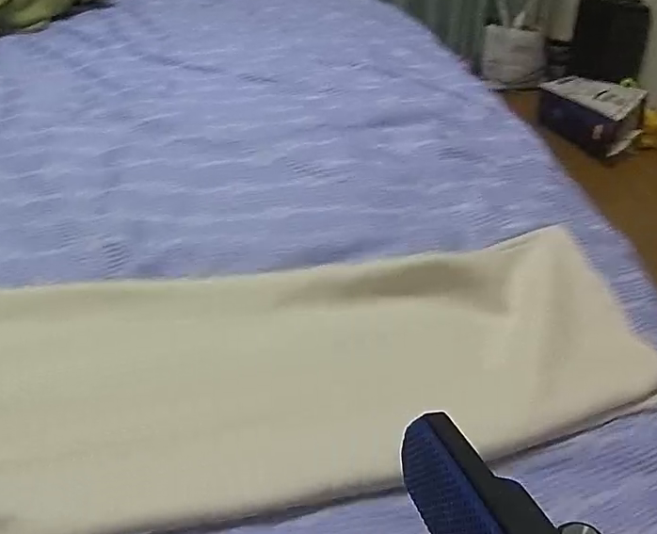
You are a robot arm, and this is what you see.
nearer the camera? pixel [487, 152] or pixel [244, 438]

pixel [244, 438]

I need the actual distance from pixel [487, 152] to pixel [168, 179], not the on-screen one. I need it in inches. Number only.

18.3

Work out whether pixel [168, 179] or pixel [45, 445] is the more distant one.

pixel [168, 179]

